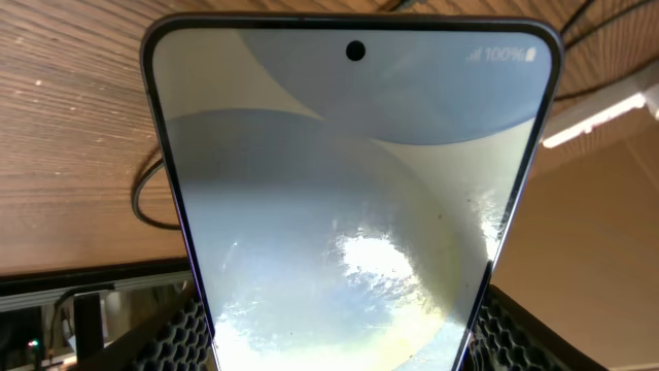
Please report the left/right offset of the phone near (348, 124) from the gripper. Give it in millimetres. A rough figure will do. 5 millimetres right
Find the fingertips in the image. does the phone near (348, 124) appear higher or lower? higher
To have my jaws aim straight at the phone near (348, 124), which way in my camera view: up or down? up
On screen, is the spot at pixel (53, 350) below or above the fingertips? below
